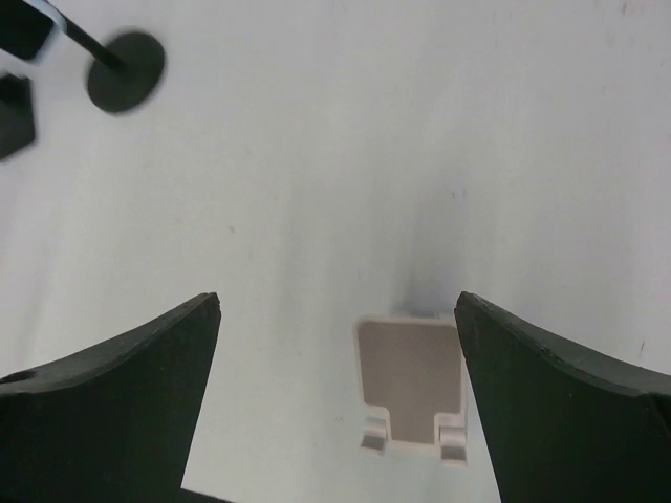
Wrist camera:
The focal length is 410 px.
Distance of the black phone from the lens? 36.0 cm
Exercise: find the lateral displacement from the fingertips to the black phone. 27.5 cm to the left
